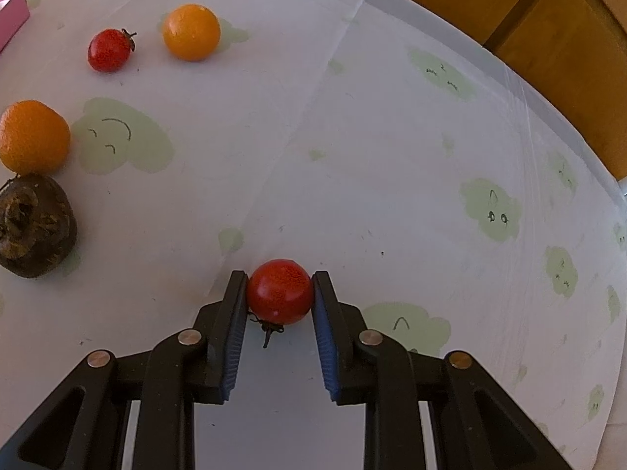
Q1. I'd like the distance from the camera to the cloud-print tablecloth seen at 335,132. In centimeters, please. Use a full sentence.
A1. The scene depth at the cloud-print tablecloth seen at 335,132 is 16.4 cm.

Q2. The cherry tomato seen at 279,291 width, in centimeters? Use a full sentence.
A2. From the image, the width of the cherry tomato seen at 279,291 is estimated at 2.6 cm.

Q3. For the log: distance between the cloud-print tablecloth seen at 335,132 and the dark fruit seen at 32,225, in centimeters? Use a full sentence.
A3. The cloud-print tablecloth seen at 335,132 and the dark fruit seen at 32,225 sit about 15.8 cm from each other.

